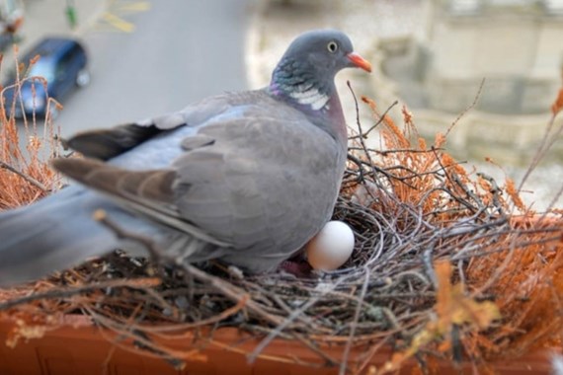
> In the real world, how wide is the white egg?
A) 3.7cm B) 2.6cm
B
